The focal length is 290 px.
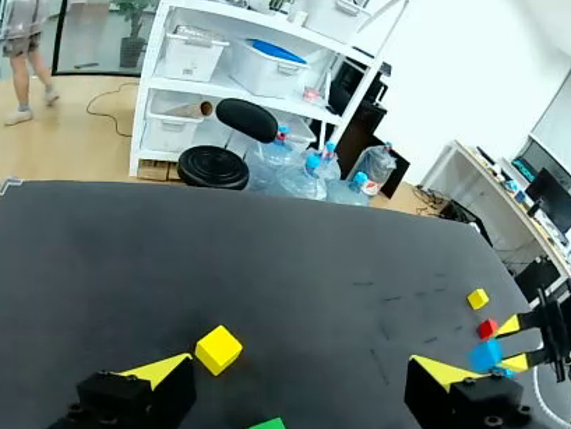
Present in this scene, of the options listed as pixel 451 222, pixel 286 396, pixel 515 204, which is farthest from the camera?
pixel 515 204

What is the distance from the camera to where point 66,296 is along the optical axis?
230mm

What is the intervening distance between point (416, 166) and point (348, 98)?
58.72 inches

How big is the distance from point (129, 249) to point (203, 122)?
1445 millimetres

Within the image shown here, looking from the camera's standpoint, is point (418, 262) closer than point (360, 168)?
Yes

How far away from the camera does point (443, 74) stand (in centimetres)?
213.1

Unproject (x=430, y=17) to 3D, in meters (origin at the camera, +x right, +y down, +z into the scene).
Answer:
(1.126, -1.655, 1.781)

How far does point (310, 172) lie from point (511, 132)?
2.847 metres

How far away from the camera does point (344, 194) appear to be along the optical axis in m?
1.469

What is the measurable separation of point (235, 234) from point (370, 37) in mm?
2169

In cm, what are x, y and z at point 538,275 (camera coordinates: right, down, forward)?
(209.9, 43.1, 173.3)

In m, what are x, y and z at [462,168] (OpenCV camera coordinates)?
(2.000, -0.586, 2.896)

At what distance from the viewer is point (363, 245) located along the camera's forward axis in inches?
19.22

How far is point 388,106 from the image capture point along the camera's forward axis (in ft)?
7.647

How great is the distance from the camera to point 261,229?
0.421 m

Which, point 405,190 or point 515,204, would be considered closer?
point 515,204

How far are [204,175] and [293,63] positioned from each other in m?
0.704

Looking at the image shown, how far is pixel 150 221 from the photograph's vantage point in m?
0.352

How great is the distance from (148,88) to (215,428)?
1.435 m

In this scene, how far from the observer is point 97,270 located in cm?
26.9

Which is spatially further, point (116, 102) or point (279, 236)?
point (116, 102)

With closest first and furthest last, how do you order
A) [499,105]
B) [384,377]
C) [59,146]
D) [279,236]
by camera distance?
1. [384,377]
2. [279,236]
3. [59,146]
4. [499,105]

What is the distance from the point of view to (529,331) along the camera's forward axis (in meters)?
0.510
